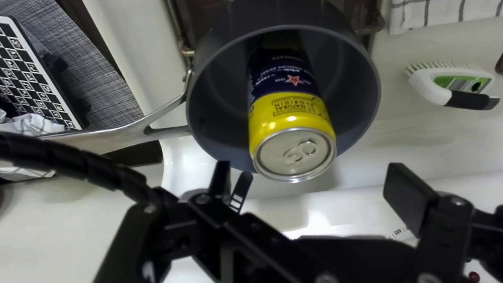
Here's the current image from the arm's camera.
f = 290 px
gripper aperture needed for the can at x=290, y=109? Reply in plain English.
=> The can at x=290, y=109 is roughly 2.1 inches across.
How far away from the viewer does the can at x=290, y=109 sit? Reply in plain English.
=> The distance between the lens and the can at x=290, y=109 is 6.7 inches.
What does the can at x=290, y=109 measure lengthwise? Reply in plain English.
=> The estimated length of the can at x=290, y=109 is 4.0 inches.
